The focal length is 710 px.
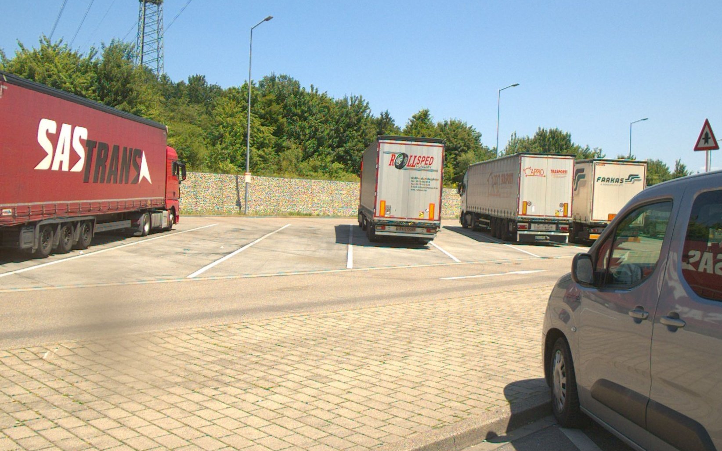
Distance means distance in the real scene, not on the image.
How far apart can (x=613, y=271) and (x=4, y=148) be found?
14.2 metres

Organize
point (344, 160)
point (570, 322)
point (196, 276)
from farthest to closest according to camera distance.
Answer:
point (344, 160), point (196, 276), point (570, 322)

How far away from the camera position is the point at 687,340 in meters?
3.55

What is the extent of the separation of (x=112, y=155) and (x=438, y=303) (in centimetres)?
1468

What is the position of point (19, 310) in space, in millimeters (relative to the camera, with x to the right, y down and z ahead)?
(-4846, 1153, 10104)

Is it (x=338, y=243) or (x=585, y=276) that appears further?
(x=338, y=243)

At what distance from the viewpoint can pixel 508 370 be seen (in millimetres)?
6644

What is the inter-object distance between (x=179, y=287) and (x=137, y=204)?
1196 cm

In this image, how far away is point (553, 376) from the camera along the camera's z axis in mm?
5647

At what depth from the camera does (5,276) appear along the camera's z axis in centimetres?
1439

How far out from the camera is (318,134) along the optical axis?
2248 inches

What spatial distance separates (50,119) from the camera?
17308mm

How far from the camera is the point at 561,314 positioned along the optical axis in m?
5.37

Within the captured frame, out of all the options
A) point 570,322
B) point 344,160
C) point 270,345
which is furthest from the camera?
point 344,160

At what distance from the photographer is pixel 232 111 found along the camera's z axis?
52.2 metres

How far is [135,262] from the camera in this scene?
17.8 metres

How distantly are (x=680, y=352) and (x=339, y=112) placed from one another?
191 ft

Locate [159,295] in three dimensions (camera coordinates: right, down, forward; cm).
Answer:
(-346, 115, 1221)

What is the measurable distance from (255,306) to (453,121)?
64.9 meters

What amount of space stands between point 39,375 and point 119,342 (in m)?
1.29

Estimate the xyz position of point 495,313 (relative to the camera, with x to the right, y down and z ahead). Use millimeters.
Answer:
(1862, 1159, 9824)

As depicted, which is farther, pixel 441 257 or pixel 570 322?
pixel 441 257

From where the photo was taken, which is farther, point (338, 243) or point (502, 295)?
point (338, 243)
